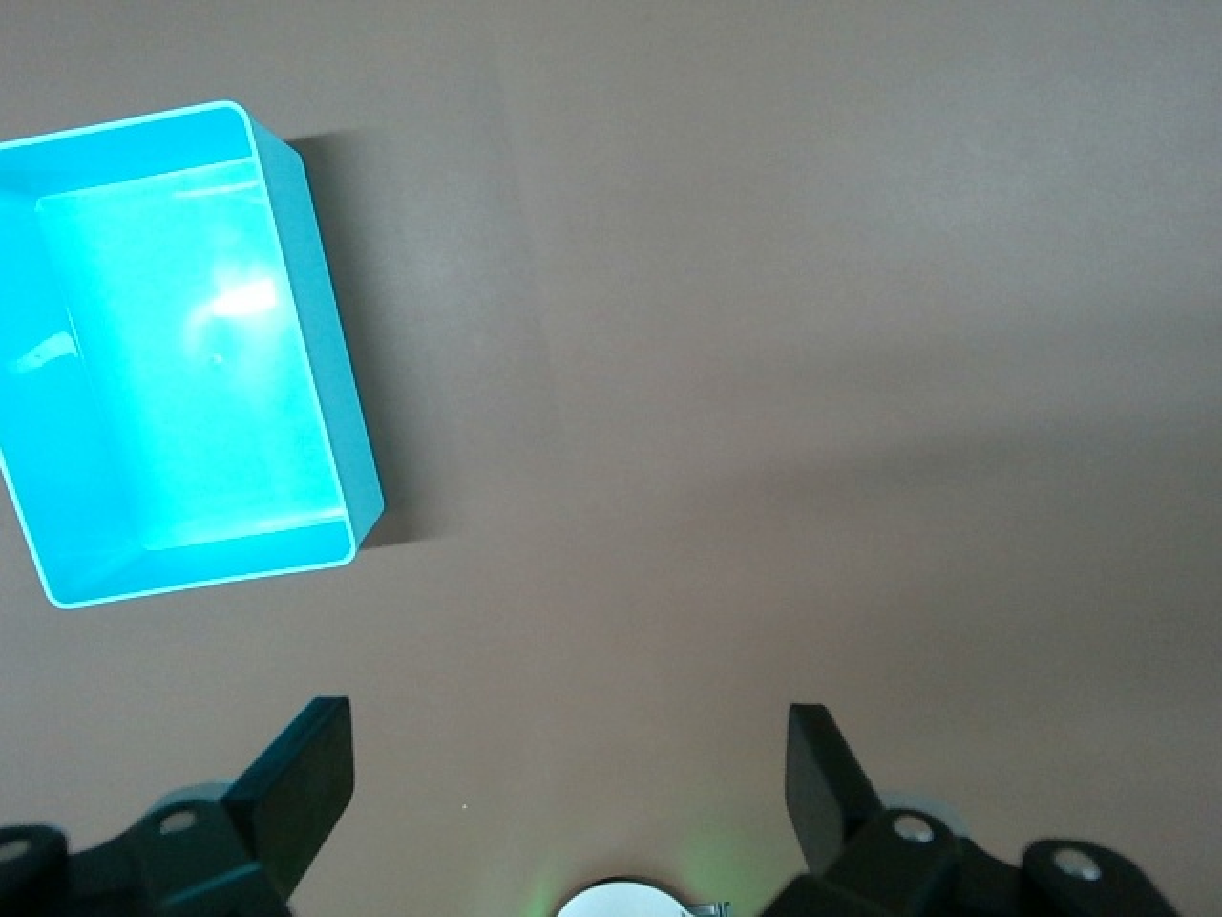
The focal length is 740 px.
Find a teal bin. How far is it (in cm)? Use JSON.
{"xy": [184, 440], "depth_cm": 62.6}
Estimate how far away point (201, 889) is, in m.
0.084
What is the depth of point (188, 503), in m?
0.639
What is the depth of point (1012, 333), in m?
0.596
